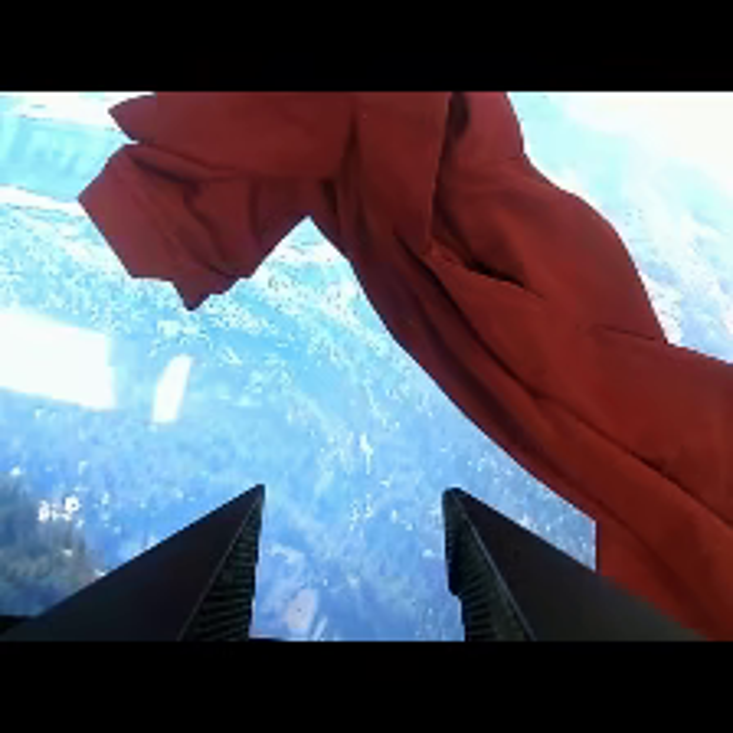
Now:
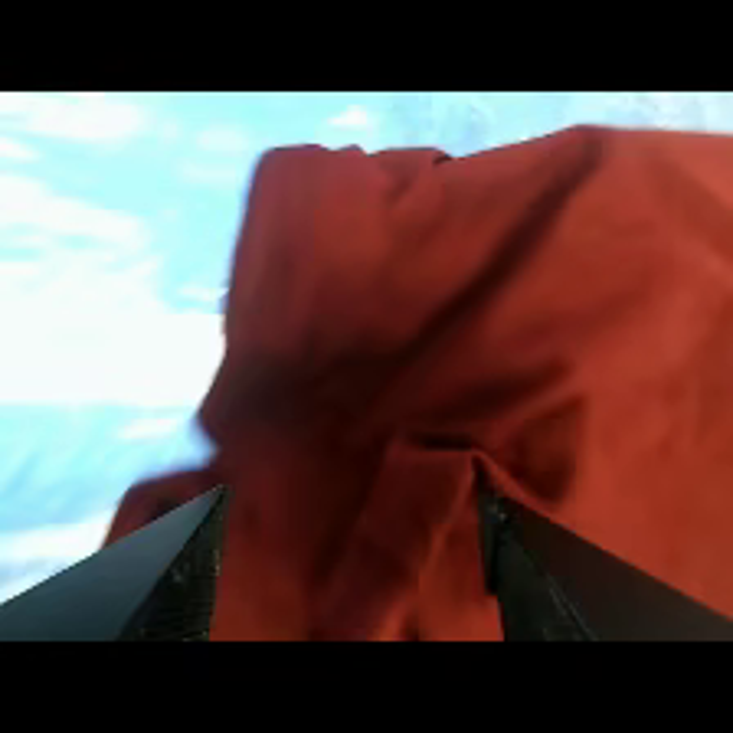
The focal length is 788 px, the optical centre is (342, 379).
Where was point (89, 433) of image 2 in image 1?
[99, 136]
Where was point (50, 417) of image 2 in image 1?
[79, 124]
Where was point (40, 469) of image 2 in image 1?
[74, 152]
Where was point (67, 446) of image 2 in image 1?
[87, 142]
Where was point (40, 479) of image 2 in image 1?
[74, 158]
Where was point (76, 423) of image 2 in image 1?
[92, 130]
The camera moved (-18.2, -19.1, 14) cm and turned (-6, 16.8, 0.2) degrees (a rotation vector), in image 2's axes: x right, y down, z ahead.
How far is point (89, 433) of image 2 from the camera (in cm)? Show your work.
Same point in image 1: (99, 136)
Lens distortion: small
With the camera's turn undone = (99, 136) rotated by (6, -16.8, -0.2) degrees = (-208, -4)
Shift in y = -4 - 433 = -437 px
Pixels from centre = -4 - 379 = -383 px
Depth = (focal length * move down - pixels from centre * move ahead) / shift = (788 * (-19.1) - (-383) * 14) / (-437) = (-15050.8 - (-5362)) / (-437) = -9688.8 / (-437) = 22.2 cm
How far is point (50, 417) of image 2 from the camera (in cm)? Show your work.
Same point in image 1: (79, 124)
Lens distortion: small
With the camera's turn undone = (79, 124) rotated by (6, -16.8, -0.2) degrees = (-237, -22)
Shift in y = -22 - 417 = -439 px
Pixels from centre = -22 - 379 = -401 px
Depth = (focal length * move down - pixels from centre * move ahead) / shift = (788 * (-19.1) - (-401) * 14) / (-439) = (-15050.8 - (-5614)) / (-439) = -9436.8 / (-439) = 21.5 cm
